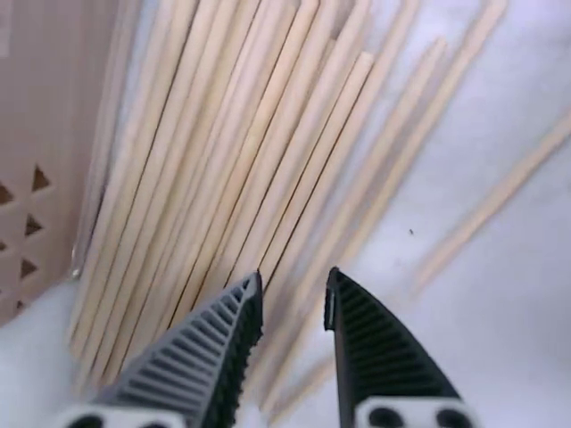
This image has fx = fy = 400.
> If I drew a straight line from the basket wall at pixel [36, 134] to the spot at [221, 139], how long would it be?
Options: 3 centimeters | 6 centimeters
6 centimeters
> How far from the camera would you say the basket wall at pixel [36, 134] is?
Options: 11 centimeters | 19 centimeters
11 centimeters
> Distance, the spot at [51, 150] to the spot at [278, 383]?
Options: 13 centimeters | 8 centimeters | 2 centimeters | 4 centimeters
13 centimeters
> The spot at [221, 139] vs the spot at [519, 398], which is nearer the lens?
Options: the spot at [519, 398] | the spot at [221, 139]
the spot at [221, 139]
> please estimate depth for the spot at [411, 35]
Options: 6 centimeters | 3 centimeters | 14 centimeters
14 centimeters
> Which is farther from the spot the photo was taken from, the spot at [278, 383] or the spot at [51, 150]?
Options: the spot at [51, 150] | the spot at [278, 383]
the spot at [278, 383]
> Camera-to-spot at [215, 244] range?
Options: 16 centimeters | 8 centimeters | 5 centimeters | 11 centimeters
16 centimeters
